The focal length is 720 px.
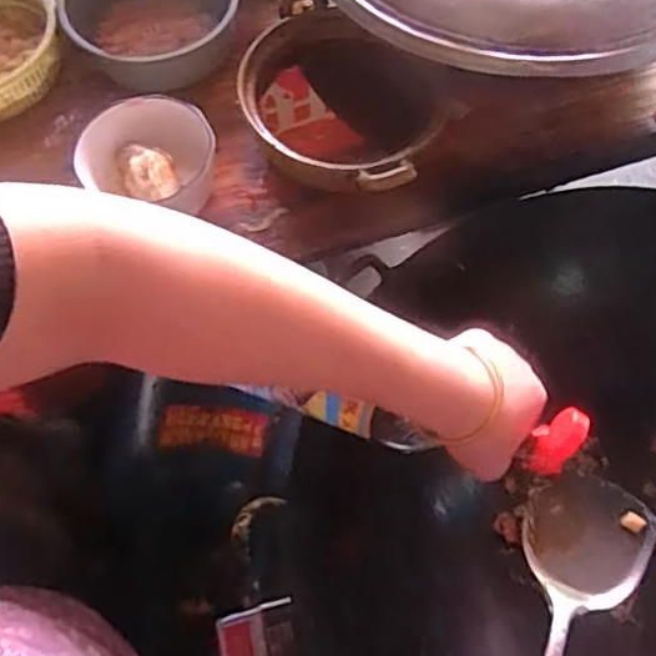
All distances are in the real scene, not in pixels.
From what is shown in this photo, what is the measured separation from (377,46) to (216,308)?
0.433m

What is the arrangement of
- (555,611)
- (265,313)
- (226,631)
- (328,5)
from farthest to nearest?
(226,631) > (328,5) > (555,611) > (265,313)

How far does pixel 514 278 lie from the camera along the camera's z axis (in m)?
0.672

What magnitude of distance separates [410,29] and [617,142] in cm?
25.3

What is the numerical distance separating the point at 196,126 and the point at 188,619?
80.3 centimetres

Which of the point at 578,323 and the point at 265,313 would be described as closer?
the point at 265,313

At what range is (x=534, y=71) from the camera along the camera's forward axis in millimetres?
546

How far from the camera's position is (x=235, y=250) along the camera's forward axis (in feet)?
1.133

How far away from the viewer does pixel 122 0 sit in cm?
74.9

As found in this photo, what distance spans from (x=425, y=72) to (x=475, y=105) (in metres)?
0.058

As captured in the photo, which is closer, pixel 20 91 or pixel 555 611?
pixel 555 611

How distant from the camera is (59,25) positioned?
662 millimetres

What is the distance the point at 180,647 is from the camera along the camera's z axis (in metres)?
1.136

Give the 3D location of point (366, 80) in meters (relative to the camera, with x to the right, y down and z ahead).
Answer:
(0.037, -0.239, 0.680)

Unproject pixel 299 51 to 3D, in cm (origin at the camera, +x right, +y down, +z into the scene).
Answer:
(-2.5, -26.0, 66.9)

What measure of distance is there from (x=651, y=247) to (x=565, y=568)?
0.314 meters

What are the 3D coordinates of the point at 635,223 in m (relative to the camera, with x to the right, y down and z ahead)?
(0.295, -0.100, 0.657)

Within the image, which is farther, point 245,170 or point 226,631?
point 226,631

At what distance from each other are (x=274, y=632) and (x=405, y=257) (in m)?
0.379

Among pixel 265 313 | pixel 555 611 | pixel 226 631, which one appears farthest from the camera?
pixel 226 631

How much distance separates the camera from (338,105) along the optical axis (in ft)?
2.283

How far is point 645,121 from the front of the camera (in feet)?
2.203

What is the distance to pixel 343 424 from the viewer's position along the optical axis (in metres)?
0.469
